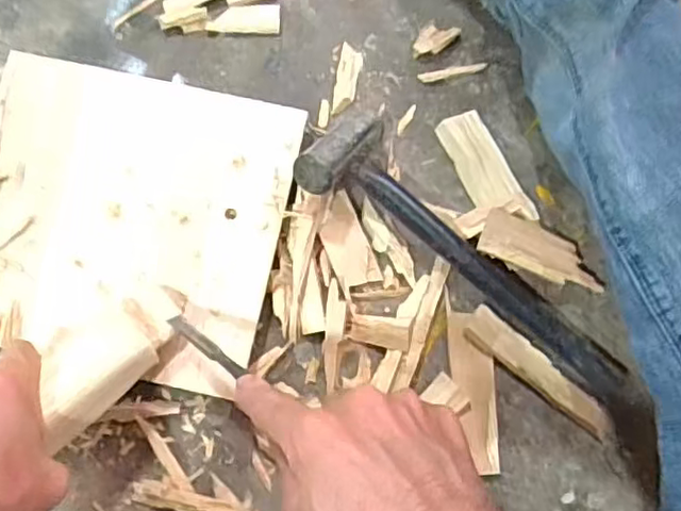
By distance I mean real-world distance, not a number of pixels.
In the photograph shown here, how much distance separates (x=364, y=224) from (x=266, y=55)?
0.537ft

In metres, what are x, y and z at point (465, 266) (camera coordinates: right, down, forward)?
(0.092, 0.008, 0.503)

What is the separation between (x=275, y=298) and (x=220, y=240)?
0.201 feet

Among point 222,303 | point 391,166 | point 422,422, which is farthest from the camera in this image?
point 391,166

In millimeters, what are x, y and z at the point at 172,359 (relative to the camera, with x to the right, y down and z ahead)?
(-121, 75, 484)

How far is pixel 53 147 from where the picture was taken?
20.15 inches

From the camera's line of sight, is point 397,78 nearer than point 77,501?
No

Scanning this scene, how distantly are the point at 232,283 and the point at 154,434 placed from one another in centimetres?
12.4

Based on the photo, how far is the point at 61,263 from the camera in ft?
1.630

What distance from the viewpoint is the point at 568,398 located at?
1.670 ft

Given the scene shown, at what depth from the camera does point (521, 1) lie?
18.54 inches

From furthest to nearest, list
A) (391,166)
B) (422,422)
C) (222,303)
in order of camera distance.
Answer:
(391,166) > (222,303) > (422,422)

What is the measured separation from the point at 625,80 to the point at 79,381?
395 mm

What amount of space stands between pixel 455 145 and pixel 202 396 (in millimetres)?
276

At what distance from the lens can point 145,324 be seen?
460mm

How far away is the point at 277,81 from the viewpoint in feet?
1.816

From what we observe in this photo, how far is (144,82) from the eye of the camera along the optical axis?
1.721 feet

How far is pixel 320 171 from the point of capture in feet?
1.527

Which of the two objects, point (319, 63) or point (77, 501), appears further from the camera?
point (319, 63)

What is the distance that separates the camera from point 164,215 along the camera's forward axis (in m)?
0.503

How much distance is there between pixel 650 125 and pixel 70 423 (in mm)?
399

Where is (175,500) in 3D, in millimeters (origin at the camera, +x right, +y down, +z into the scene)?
(-119, 176, 481)
